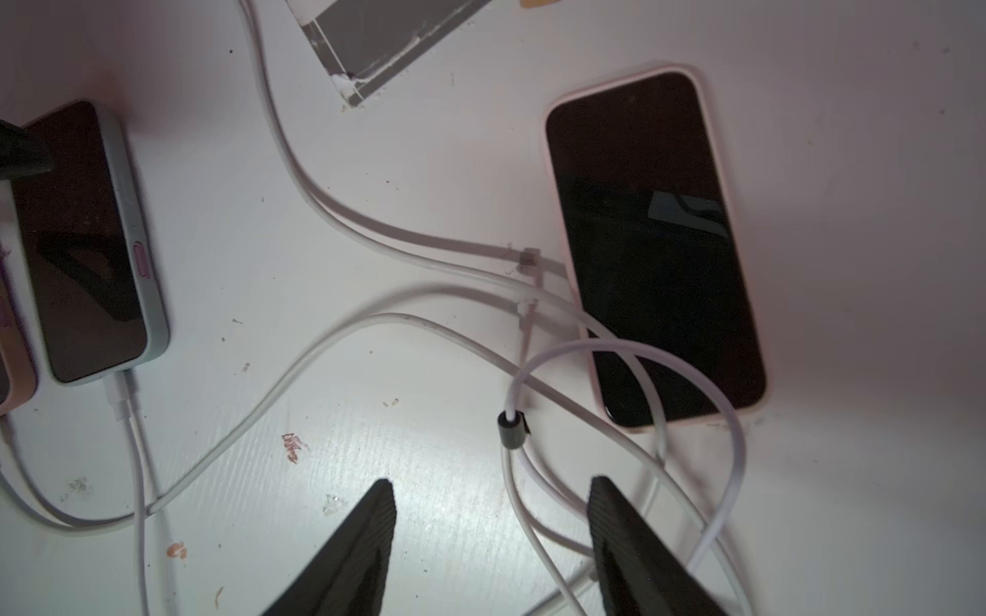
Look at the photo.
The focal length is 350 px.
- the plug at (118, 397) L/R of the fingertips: left
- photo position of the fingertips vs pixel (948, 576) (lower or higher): higher
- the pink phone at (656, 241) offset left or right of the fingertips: right by 77 mm
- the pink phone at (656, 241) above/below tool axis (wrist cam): up by 40 mm
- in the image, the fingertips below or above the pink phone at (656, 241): below
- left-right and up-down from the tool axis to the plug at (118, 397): left by 212 mm, then down by 46 mm
